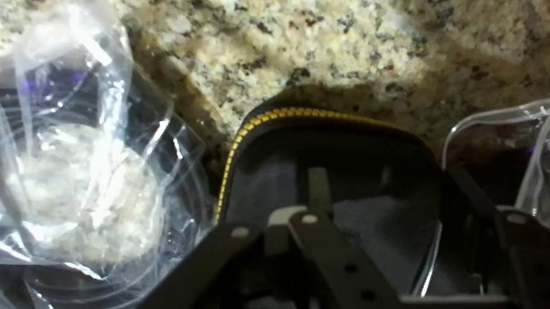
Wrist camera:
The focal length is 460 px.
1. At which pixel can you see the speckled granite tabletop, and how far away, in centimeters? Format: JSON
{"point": [278, 22], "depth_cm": 20.9}
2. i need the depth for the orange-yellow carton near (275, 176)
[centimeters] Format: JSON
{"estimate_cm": null}
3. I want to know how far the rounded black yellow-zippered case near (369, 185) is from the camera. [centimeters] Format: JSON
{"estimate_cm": 18.5}
